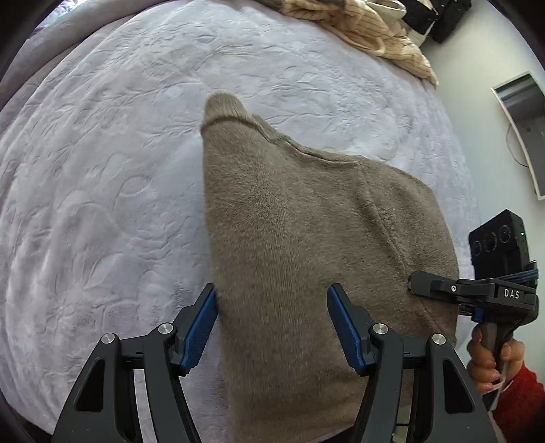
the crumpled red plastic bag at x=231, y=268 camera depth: not in this picture
Euclidean the grey-brown knitted sweater at x=299, y=221–point x=368, y=347: 94 millimeters
lavender embossed blanket position in the image: x=103, y=170
distant one of point x=338, y=122, point x=367, y=93: point x=367, y=93
